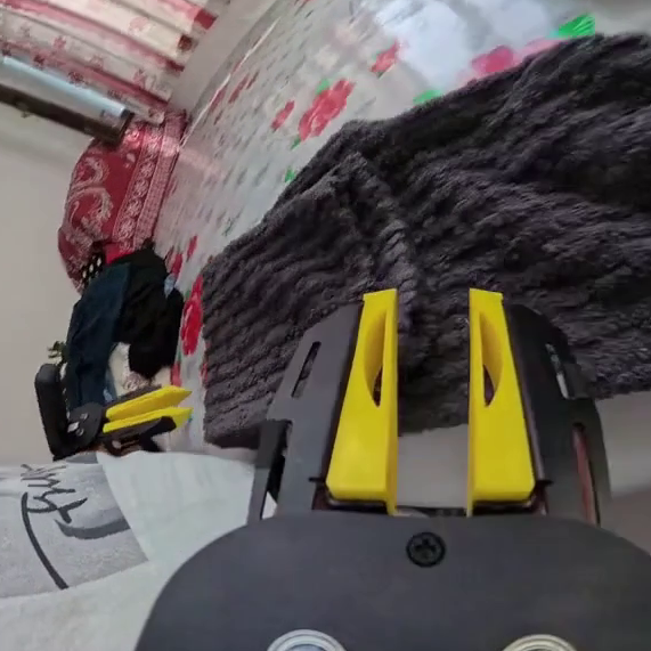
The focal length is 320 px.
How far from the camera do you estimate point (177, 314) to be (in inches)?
36.71

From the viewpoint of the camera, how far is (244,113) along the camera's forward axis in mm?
974

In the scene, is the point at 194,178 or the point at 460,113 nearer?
the point at 460,113

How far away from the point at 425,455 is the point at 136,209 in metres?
2.135

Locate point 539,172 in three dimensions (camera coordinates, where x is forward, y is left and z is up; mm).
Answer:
(187, -159, 119)

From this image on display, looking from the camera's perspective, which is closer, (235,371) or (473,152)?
(473,152)

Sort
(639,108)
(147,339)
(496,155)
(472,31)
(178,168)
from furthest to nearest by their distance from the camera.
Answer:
(178,168)
(147,339)
(472,31)
(496,155)
(639,108)

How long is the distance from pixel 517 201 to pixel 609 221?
0.234 feet

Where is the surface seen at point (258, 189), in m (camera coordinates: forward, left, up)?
(0.675, 0.161, 0.293)

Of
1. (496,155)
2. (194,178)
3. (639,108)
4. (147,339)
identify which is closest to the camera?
(639,108)

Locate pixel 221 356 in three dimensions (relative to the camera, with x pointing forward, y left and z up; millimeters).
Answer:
(460, 151, -44)

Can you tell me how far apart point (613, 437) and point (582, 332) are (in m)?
0.087

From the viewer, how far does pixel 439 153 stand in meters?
0.267

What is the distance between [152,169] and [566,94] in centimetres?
232.9

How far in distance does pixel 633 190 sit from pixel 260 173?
0.712 metres

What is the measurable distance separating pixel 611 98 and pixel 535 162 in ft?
0.263

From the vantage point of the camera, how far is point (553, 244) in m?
0.166

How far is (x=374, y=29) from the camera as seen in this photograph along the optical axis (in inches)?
19.37

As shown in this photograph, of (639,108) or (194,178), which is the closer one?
(639,108)

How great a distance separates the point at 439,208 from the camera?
26.2 cm

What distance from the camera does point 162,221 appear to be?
5.477 ft

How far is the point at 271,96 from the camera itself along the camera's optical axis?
80.6 cm

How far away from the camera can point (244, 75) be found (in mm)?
1209
